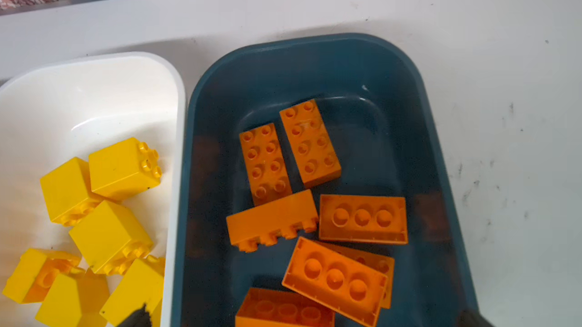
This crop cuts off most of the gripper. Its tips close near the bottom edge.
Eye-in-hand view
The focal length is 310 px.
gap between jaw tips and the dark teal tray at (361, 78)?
8 inches

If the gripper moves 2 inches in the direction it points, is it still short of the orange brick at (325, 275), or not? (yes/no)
yes

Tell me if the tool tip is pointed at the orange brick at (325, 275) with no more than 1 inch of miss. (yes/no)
no

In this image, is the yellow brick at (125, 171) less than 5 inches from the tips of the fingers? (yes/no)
no

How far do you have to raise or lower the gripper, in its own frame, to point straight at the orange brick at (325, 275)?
3 inches down

